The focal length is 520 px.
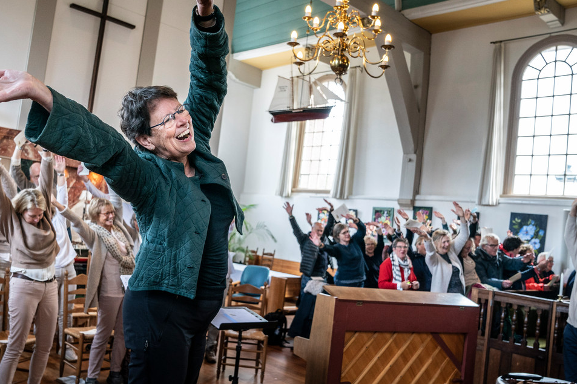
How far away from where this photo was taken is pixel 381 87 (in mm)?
11155

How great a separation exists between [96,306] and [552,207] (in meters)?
7.19

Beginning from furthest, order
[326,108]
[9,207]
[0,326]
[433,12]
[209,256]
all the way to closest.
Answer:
1. [433,12]
2. [326,108]
3. [0,326]
4. [9,207]
5. [209,256]

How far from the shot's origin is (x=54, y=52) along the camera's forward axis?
22.4 feet

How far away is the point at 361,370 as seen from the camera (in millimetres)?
3296

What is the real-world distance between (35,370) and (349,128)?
8.99 meters

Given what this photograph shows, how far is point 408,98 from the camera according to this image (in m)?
10.0

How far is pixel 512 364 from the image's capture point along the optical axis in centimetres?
494

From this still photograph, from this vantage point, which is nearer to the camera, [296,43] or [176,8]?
[296,43]

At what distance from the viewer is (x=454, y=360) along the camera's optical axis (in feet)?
12.2

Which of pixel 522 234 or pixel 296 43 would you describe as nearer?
pixel 296 43

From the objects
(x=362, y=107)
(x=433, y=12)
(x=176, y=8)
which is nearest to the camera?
(x=176, y=8)

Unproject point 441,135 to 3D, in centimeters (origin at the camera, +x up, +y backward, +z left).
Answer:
(107, -1005, -287)

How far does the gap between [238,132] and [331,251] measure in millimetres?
8353

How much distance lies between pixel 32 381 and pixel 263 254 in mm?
9020

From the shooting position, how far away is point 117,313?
13.3 feet

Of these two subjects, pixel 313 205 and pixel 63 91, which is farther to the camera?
pixel 313 205

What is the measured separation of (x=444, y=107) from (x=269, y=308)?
5.43 m

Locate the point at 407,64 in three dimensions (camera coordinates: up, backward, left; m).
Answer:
(2.61, -10.87, -2.43)

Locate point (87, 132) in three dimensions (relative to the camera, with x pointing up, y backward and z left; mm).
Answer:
(116, -993, 389)

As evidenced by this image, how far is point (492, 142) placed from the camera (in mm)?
9202

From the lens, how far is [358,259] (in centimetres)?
625

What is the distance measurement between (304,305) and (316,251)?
679 mm
